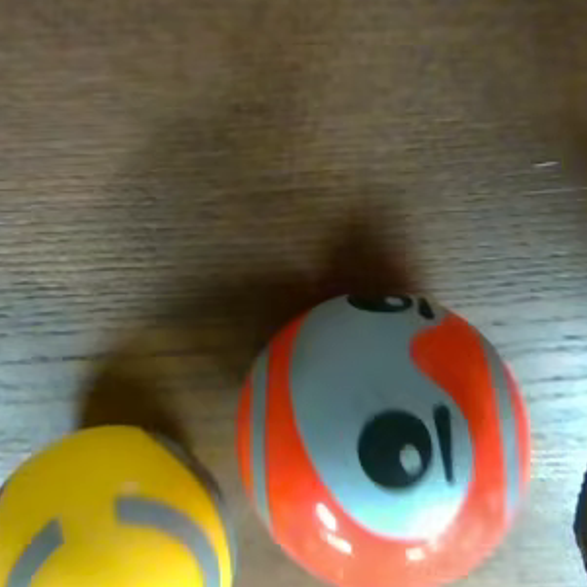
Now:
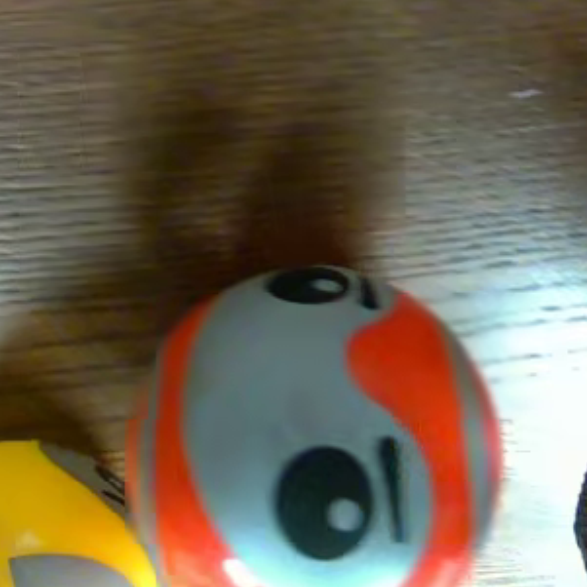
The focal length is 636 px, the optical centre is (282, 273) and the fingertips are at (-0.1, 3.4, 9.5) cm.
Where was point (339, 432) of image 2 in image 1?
[407, 400]
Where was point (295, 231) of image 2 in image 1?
[364, 267]
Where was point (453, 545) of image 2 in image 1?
[493, 493]
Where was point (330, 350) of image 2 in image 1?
[399, 345]
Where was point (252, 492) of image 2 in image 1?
[344, 442]
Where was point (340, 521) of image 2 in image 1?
[406, 464]
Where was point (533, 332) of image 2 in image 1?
[558, 357]
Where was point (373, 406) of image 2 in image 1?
[431, 384]
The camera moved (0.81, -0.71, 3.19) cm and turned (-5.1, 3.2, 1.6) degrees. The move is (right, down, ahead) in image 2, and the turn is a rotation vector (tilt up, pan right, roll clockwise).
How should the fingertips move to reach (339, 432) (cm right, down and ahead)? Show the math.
Match in image 1: (407, 400)
Lens distortion: small
Corrected for the turn = (407, 400) rotated by (5.1, -3.2, -1.6) degrees = (372, 338)
Shift in y = 338 - 432 = -94 px
Pixels from centre = 338 - 273 = 65 px
Depth = (focal length * move down - pixels from centre * move ahead) / shift = (636 * (-0.71) - 65 * 3.19) / (-94) = (-451.56 - 207.35) / (-94) = -658.91 / (-94) = 7.0 cm
Right of the camera = (x - centre x) * depth / focal length = (339 - 282) * 7.0 / 636 = 0.6 cm
Down from the camera = (y - centre y) * depth / focal length = (432 - 273) * 7.0 / 636 = 1.8 cm
From the fingertips = (right, down, depth) - fingertips = (0.6, 1.8, 7.0) - (-0.1, 3.4, 9.5) = (0.7, -1.6, -2.5) cm
Would the fingertips close on that exact spot? no
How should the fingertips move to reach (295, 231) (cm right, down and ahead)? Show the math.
Match in image 1: (364, 267)
Lens distortion: small
Corrected for the turn = (364, 267) rotated by (5.1, -3.2, -1.6) degrees = (327, 209)
Shift in x = 327 - 295 = 32 px
Pixels from centre = 327 - 282 = 45 px
Depth = (focal length * move right - pixels from centre * move ahead) / shift = (636 * 0.81 - 45 * 3.19) / 32 = (515.16 - 143.55) / 32 = 371.61 / 32 = 11.6 cm
Right of the camera = (x - centre x) * depth / focal length = (295 - 282) * 11.6 / 636 = 0.2 cm
Down from the camera = (y - centre y) * depth / focal length = (231 - 273) * 11.6 / 636 = -0.8 cm
From the fingertips = (right, down, depth) - fingertips = (0.2, -0.8, 11.6) - (-0.1, 3.4, 9.5) = (0.3, -4.2, 2.1) cm
Would the fingertips close on that exact spot? no
